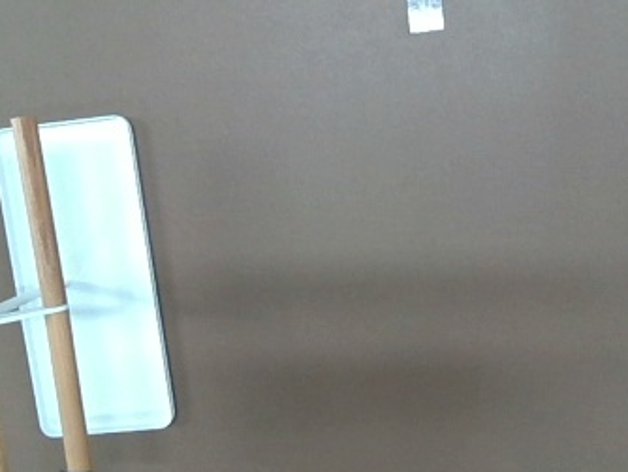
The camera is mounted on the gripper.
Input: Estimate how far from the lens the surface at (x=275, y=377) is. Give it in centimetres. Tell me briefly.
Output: Along the camera's viewing axis, the surface at (x=275, y=377) is 55.5 cm out.
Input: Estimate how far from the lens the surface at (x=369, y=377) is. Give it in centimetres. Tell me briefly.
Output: Along the camera's viewing axis, the surface at (x=369, y=377) is 54.6 cm out.
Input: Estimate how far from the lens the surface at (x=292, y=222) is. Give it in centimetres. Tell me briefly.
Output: Along the camera's viewing axis, the surface at (x=292, y=222) is 53.5 cm out.
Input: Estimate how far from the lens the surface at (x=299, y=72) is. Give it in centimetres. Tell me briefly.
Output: Along the camera's viewing axis, the surface at (x=299, y=72) is 51.8 cm out.
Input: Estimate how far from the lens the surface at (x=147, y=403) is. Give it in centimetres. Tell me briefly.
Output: Along the camera's viewing axis, the surface at (x=147, y=403) is 56.4 cm out.
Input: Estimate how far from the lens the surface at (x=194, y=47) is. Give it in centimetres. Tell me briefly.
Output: Along the camera's viewing axis, the surface at (x=194, y=47) is 52.5 cm out.
